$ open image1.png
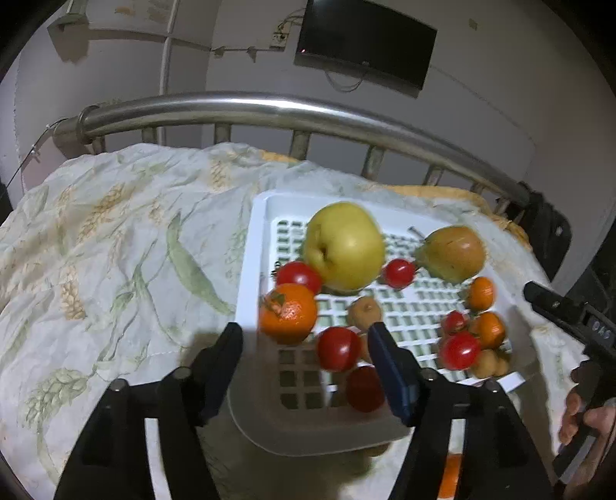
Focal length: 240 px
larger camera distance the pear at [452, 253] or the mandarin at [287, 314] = pear
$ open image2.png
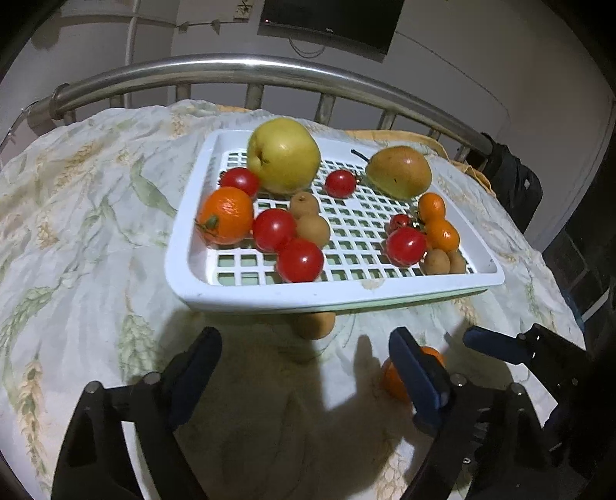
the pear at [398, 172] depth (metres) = 0.24
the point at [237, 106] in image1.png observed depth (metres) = 0.30
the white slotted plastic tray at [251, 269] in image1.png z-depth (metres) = 0.17
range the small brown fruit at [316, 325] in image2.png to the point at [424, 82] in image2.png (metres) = 1.80
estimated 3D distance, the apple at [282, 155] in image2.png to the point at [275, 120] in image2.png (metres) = 0.04
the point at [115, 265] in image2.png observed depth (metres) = 0.13
